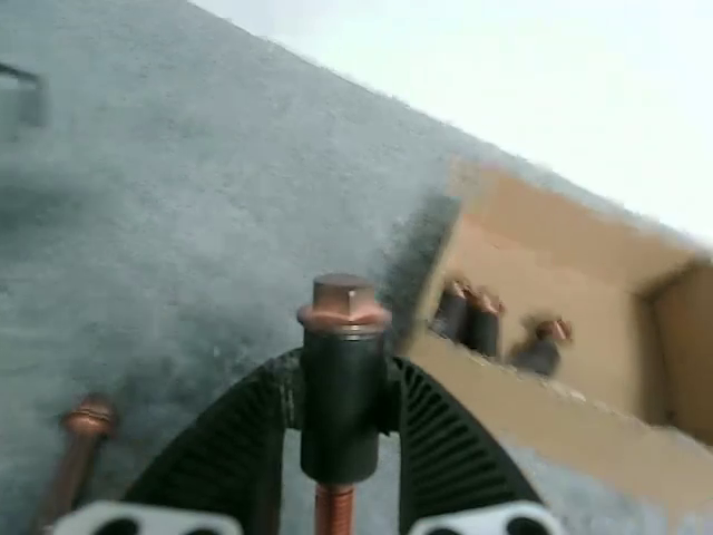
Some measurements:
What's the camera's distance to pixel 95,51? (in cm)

40.3 centimeters

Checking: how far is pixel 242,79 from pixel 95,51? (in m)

0.115 meters

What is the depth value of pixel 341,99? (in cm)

44.8 centimeters

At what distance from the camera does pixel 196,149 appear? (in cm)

33.7 centimeters

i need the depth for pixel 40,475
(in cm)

17.5 centimeters

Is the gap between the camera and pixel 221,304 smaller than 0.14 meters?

No

